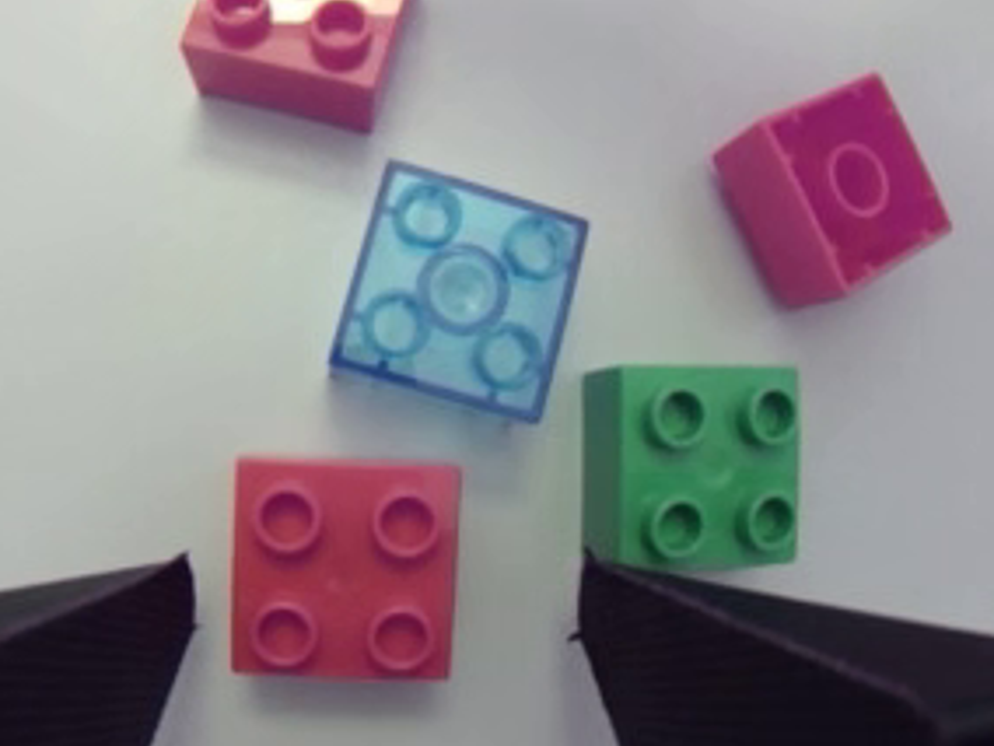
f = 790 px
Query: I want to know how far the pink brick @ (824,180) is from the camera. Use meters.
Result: 0.115
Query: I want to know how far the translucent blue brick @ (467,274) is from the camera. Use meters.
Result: 0.112
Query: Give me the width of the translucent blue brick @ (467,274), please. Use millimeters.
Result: 31
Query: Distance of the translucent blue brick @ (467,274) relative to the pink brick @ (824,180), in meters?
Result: 0.064
